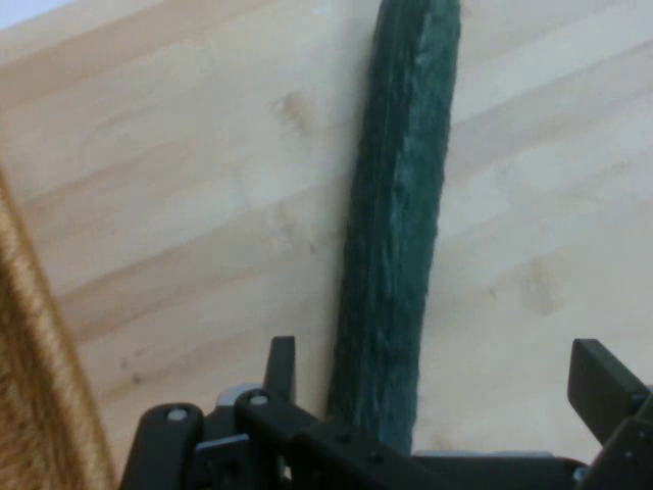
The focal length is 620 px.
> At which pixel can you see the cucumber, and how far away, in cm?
(398, 255), 25.2 cm
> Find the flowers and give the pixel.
I can't see the flowers here.
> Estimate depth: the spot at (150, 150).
about 29.4 cm
